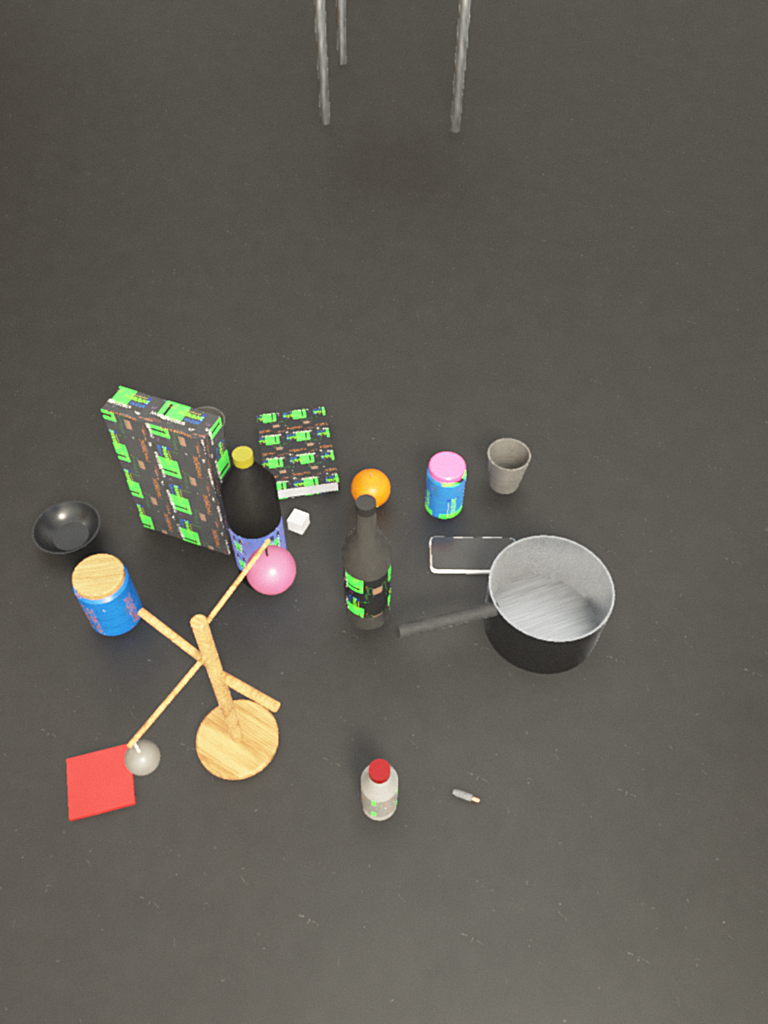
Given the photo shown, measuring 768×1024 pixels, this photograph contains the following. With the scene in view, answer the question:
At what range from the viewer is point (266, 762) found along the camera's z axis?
4.133ft

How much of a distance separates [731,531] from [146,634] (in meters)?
1.066

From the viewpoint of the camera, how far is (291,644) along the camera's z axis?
4.577 feet

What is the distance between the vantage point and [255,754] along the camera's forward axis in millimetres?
1265

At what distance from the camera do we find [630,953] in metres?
1.116

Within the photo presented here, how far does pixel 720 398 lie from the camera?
175.8 centimetres

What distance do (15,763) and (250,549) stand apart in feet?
1.568

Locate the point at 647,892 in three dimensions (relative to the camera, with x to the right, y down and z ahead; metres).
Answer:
(0.367, 0.530, 1.162)

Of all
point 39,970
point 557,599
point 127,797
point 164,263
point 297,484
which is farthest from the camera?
point 164,263

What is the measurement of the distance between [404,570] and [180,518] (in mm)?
406

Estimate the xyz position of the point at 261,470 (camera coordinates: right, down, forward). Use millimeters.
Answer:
(-187, -63, 1273)

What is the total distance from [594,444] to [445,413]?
30.7 centimetres

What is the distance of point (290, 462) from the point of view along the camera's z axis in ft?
5.264

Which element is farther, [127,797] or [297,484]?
[297,484]

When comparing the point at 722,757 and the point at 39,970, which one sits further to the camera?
the point at 722,757

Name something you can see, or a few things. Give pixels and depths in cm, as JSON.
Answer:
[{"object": "jar", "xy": [445, 485], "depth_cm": 147.9}]

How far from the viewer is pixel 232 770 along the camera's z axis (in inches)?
49.19

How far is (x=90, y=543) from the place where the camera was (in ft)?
4.980
